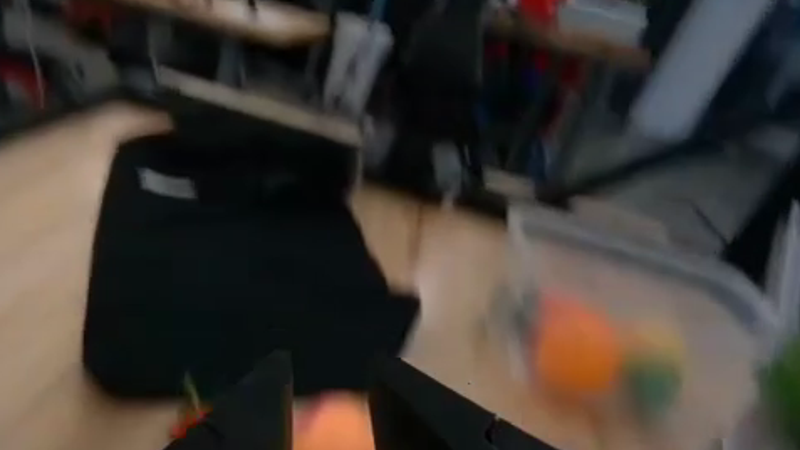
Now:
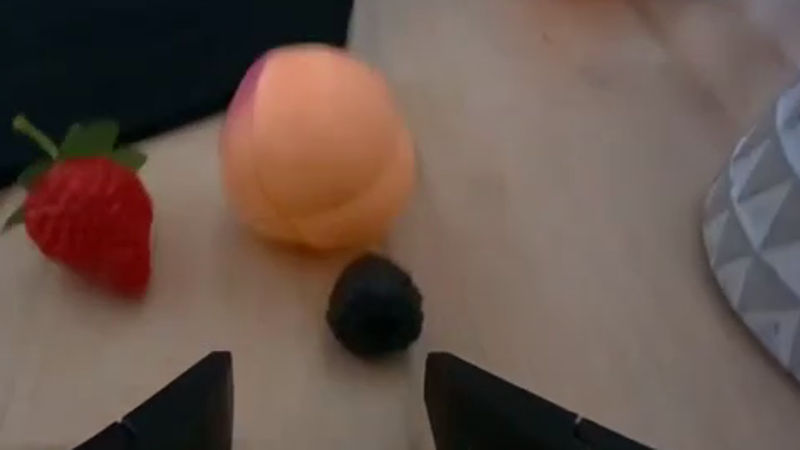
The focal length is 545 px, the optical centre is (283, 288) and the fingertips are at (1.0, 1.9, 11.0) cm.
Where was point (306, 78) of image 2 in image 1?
[339, 423]
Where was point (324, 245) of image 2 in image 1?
out of view
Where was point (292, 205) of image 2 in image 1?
out of view
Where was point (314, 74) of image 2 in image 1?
[344, 422]
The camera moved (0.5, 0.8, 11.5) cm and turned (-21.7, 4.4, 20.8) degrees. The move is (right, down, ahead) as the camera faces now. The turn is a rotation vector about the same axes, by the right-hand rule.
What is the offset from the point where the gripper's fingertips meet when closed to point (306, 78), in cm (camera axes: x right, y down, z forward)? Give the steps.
Same point in image 1: (339, 423)
Lens distortion: small
With the camera's turn undone = (339, 423) rotated by (21.7, -4.4, -20.8) degrees = (303, 197)
Parallax in y = 197 - 78 = 119 px
Pixels from centre = 197 - 288 = -91 px
Depth = (focal length * move down - pixels from centre * move ahead) / parallax = (545 * 0.8 - (-91) * 11.5) / 119 = (436 - (-1046.5)) / 119 = 1482.5 / 119 = 12.5 cm
Right of the camera = (x - centre x) * depth / focal length = (306 - 283) * 12.5 / 545 = 0.5 cm
Down from the camera = (y - centre y) * depth / focal length = (78 - 288) * 12.5 / 545 = -4.8 cm
Offset = (right, down, depth) - fingertips = (0.5, -4.8, 12.5) - (1.0, 1.9, 11.0) = (-0.5, -6.7, 1.5) cm
Between the fingers? no
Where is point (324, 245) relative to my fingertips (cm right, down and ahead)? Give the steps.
Same point in image 1: out of view, so can't triangulate
Depth by eye: about 14.5 cm
Right of the camera = (x - centre x) * depth / focal length = (324 - 283) * 14.5 / 545 = 1.1 cm
Down from the camera = (y - centre y) * depth / focal length = (245 - 288) * 14.5 / 545 = -1.1 cm
Offset = (right, down, depth) - fingertips = (1.1, -1.1, 14.5) - (1.0, 1.9, 11.0) = (0.1, -3.0, 3.5) cm
Between the fingers? no
